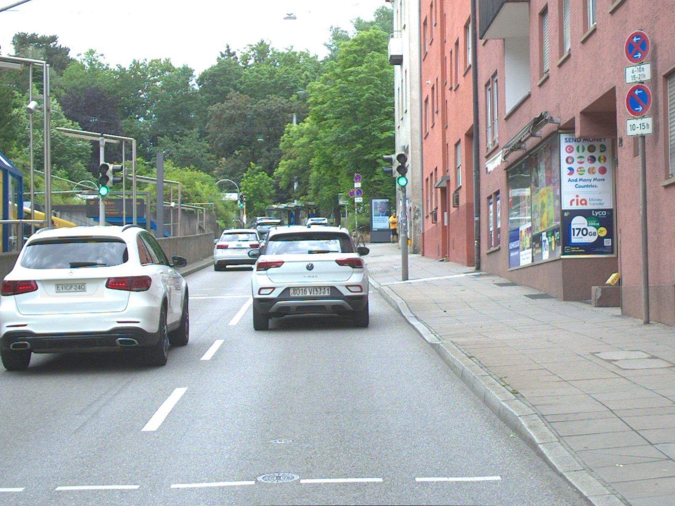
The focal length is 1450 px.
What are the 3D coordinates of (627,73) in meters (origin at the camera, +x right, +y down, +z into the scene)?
(4.10, -2.52, 20.36)

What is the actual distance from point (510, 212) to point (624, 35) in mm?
13435

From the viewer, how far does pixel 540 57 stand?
104 feet

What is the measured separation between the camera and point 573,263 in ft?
81.6

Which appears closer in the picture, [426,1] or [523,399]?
[523,399]

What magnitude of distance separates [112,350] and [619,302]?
10227 mm

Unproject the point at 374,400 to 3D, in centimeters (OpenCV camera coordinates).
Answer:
(34, 134, 1321)

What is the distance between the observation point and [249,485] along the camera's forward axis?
9.01m

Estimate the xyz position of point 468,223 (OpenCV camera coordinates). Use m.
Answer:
(3.85, -0.87, 42.51)

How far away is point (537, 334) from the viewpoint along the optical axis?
18.9 m

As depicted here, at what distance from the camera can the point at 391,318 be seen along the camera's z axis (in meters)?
24.6

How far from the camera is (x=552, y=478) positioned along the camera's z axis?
9041 millimetres

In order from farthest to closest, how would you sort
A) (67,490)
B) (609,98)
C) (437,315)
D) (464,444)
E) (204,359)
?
(437,315), (609,98), (204,359), (464,444), (67,490)

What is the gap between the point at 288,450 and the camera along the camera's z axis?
10.4m

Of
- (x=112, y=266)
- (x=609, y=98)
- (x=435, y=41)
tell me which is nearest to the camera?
(x=112, y=266)

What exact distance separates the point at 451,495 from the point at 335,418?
3673 mm

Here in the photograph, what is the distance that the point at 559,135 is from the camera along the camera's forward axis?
26.3 metres

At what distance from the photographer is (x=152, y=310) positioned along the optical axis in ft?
50.7

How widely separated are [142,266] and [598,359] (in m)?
4.96

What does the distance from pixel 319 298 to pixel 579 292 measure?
5.91 meters

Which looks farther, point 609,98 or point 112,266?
point 609,98

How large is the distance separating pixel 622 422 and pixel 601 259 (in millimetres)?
14494

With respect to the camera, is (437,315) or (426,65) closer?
(437,315)
